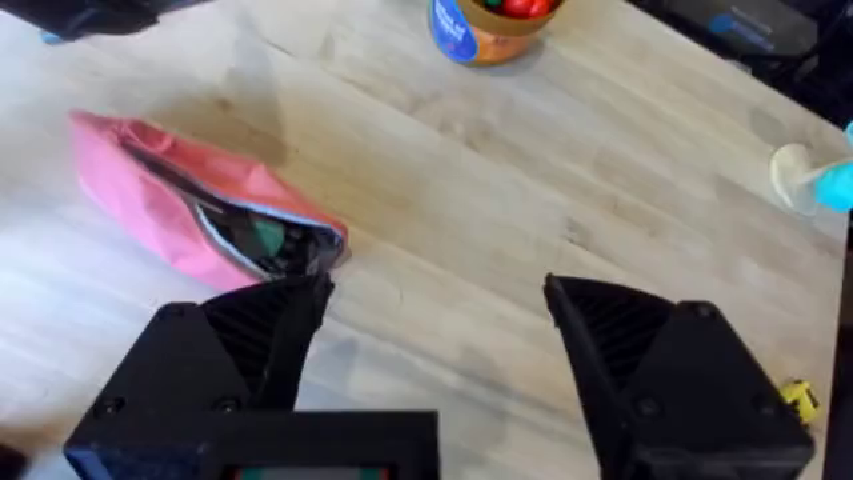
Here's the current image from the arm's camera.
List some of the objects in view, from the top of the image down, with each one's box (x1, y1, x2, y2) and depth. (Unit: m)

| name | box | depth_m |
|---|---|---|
| black electronic device | [629, 0, 853, 128] | 1.976 |
| orange plastic jar | [429, 0, 562, 65] | 0.496 |
| pink pencil case | [71, 112, 348, 289] | 0.385 |
| yellow toy | [780, 380, 820, 425] | 0.544 |

